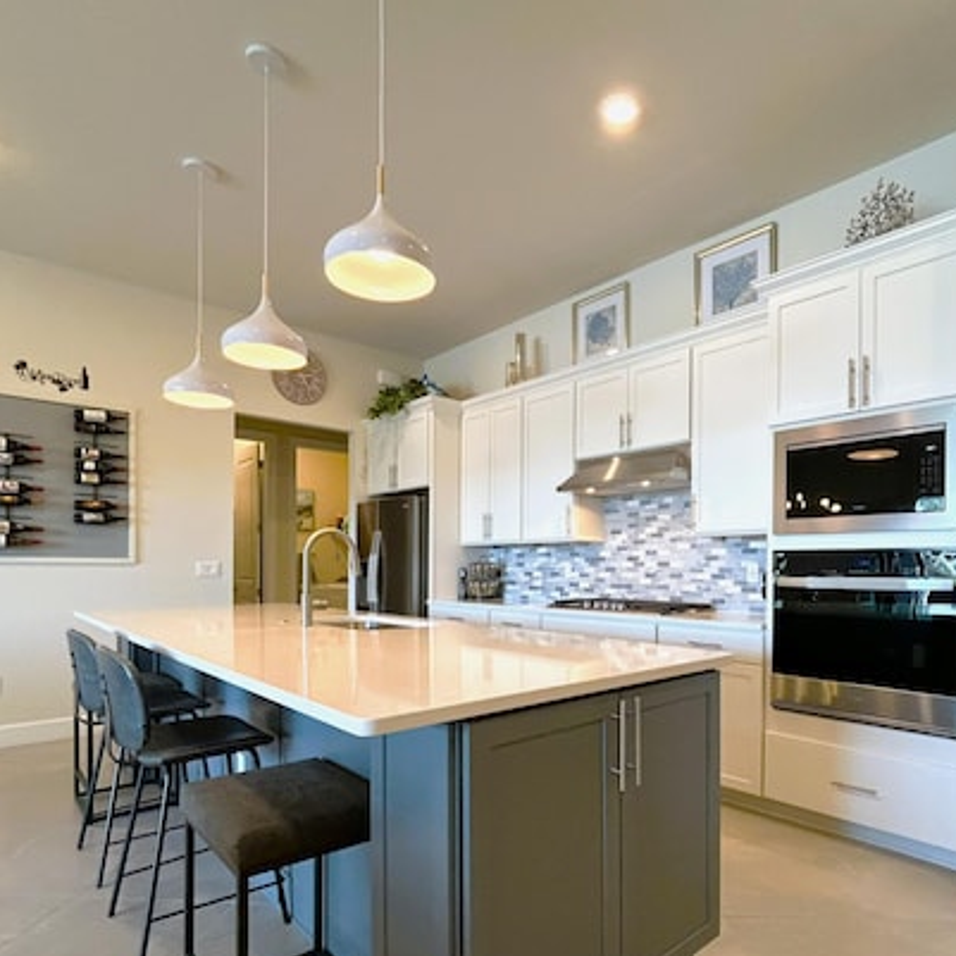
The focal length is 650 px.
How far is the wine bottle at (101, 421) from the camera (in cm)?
417.2
